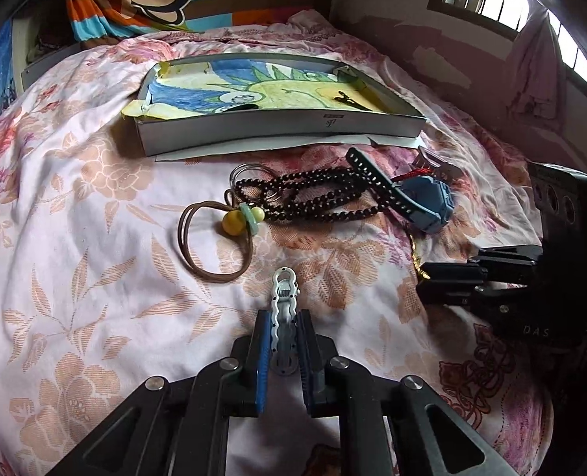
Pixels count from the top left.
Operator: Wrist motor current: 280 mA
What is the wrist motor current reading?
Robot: The wrist motor current is 280 mA.
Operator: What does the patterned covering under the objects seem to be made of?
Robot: It seems to be made of soft, wrinkled fabric.
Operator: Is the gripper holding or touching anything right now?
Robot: The tips of its dark fingers are at a slim, pale, shiny object lying on the cloth, and they seem to be on either side of it.
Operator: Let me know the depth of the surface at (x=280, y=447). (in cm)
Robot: Around 6.8 centimeters
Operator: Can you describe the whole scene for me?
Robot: A crumpled, floral-patterned cloth is spread out with a shallow rectangular box with a colourful picture on it near the back. In front of the box is a cluster of small items, including a dark hair tie, a string of dark beads and some blue objects. Dark gripper fingers reach in from the bottom toward a slim, pale item, and more black mechanical parts show at the right edge.
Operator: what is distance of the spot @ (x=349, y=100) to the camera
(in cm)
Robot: Around 31.3 centimeters
